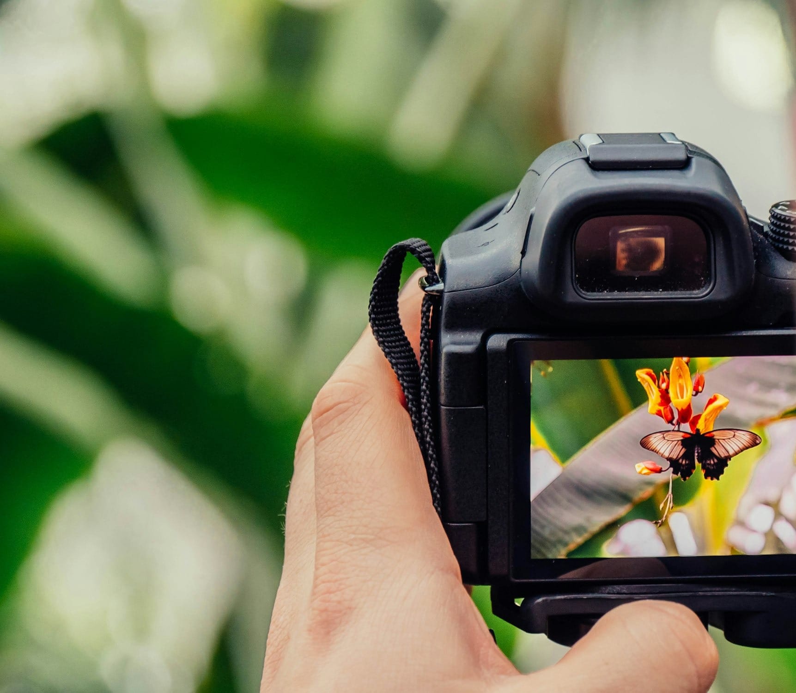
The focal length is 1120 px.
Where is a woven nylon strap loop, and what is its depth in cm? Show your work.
Position in the image: (404, 348)
Edge pixels: (394, 245), (437, 512)
Span in pixels = sqrt((437 - 394)^2 + (512 - 245)^2) = 270 px
Actual span ≈ 5.7 cm
Distance from the camera = focal length * actual span / span in pixels = 1120 * 5.7 / 270 = 23.6 cm
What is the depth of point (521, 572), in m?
0.229
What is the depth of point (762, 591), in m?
0.232
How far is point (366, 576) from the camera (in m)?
0.220
